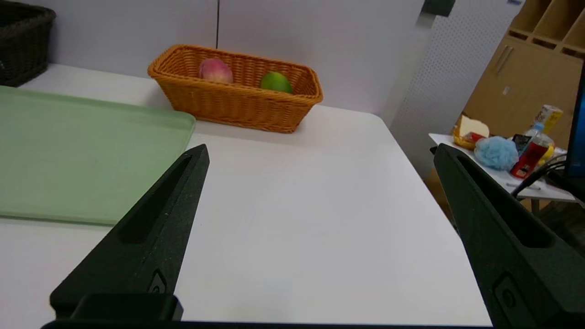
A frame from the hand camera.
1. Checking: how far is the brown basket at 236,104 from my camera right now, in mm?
I'd say 508 millimeters.
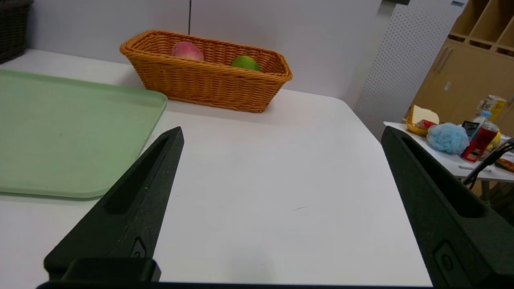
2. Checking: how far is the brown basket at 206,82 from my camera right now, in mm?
I'd say 455 millimeters.
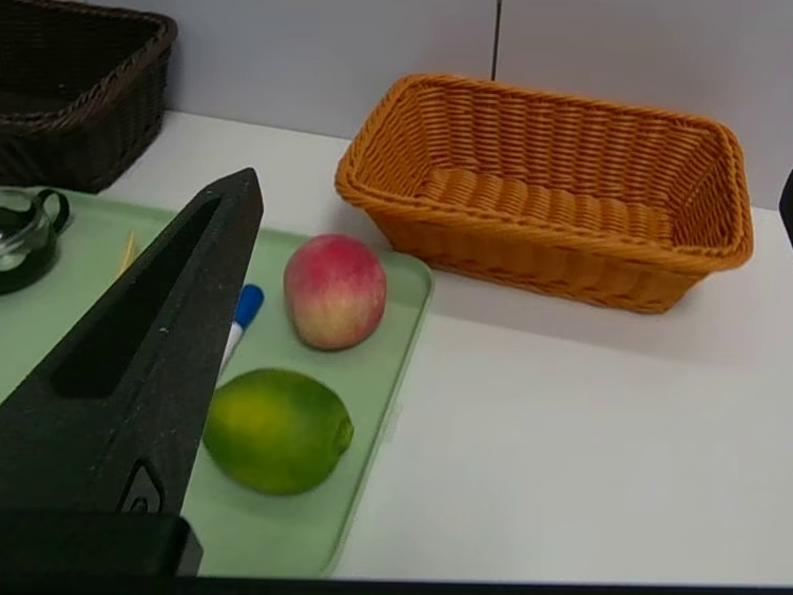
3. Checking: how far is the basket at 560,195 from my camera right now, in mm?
I'd say 624 millimeters.
